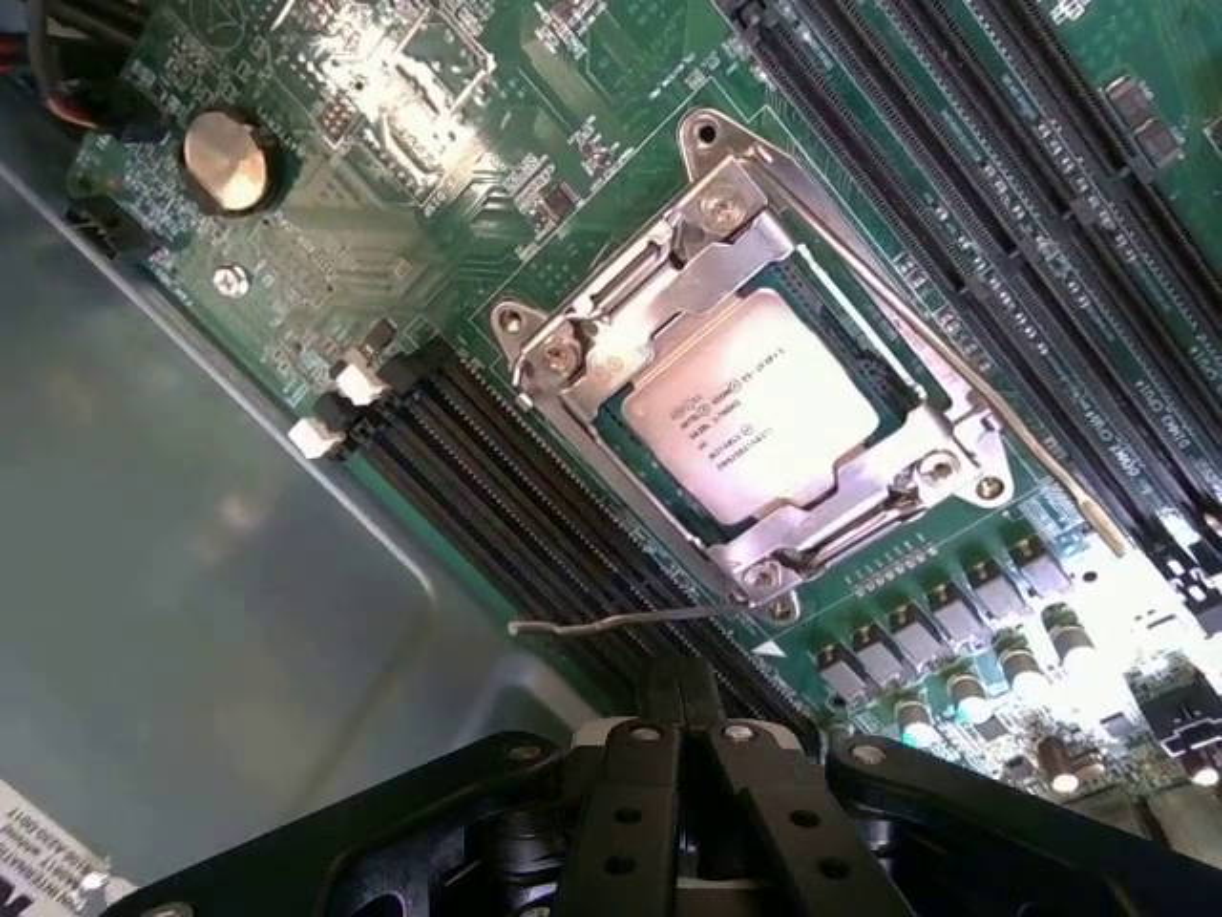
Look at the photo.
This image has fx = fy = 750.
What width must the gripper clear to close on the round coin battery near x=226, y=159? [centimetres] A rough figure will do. 2
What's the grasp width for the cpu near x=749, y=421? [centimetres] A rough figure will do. 4
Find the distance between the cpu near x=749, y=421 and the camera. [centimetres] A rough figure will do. 16
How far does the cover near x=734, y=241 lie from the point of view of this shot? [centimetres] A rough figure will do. 14
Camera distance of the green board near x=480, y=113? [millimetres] 149
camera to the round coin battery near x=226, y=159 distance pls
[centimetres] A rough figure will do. 16
